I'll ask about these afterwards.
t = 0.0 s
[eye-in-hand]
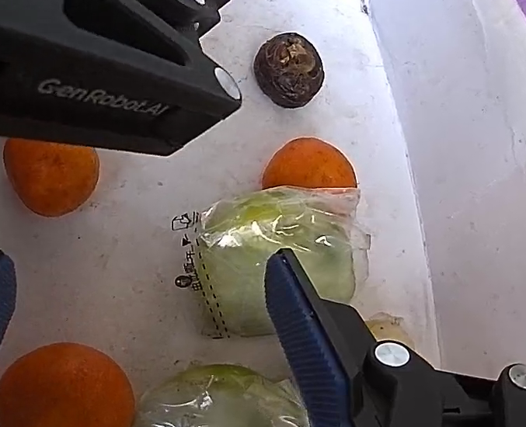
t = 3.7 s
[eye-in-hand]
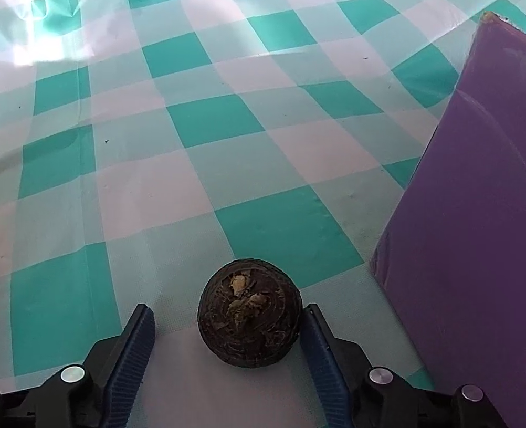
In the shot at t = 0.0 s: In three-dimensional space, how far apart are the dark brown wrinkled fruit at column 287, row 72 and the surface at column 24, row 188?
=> 0.135m
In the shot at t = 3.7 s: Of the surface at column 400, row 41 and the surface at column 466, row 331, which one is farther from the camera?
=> The surface at column 400, row 41
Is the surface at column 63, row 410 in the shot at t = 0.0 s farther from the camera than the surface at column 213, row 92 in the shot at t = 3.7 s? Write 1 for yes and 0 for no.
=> 0
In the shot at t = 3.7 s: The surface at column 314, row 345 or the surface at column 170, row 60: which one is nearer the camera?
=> The surface at column 314, row 345
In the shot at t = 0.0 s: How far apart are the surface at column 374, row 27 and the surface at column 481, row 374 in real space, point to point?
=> 0.212m
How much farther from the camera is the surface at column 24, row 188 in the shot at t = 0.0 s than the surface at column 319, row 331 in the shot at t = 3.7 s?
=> 0.053m
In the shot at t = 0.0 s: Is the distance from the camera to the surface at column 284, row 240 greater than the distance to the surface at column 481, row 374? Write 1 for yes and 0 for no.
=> 0
